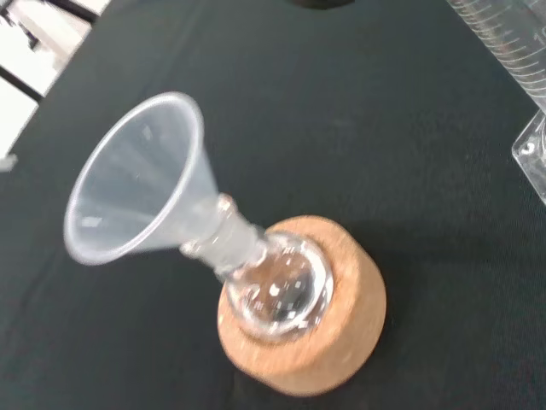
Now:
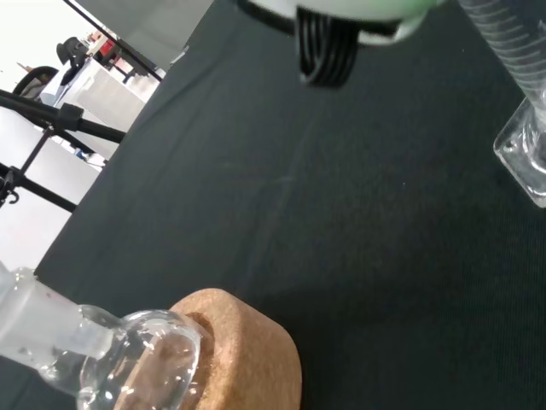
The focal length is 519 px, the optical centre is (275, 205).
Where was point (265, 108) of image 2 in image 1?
[301, 42]
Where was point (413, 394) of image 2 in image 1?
[484, 309]
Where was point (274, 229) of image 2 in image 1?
[334, 167]
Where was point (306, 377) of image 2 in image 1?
[388, 289]
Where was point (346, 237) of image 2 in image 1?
[414, 189]
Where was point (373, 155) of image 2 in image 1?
[433, 123]
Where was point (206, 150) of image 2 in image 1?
[230, 69]
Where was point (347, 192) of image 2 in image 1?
[410, 150]
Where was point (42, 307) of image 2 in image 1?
[240, 228]
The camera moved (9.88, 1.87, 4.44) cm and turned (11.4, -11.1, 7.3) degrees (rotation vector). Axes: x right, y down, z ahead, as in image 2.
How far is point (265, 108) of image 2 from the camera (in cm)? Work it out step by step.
Match in image 1: (301, 42)
Lens distortion: small
Without the rotation = (301, 42) rotated by (-11.4, 11.1, -7.3) degrees = (386, 139)
Shift in x = 386 - 265 = 121 px
Pixels from centre = 386 - 275 = 111 px
Depth = (focal length * move right - pixels from centre * move ahead) / shift = (519 * 9.88 - 111 * 4.44) / 121 = (5127.72 - 492.84) / 121 = 4634.88 / 121 = 38.3 cm
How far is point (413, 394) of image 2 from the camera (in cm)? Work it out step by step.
Match in image 1: (484, 309)
Lens distortion: small
Without the rotation = (484, 309) rotated by (-11.4, 11.1, -7.3) degrees = (652, 401)
Shift in x = 652 - 413 = 239 px
Pixels from centre = 652 - 275 = 377 px
Depth = (focal length * move right - pixels from centre * move ahead) / shift = (519 * 9.88 - 377 * 4.44) / 239 = (5127.72 - 1673.88) / 239 = 3453.84 / 239 = 14.5 cm
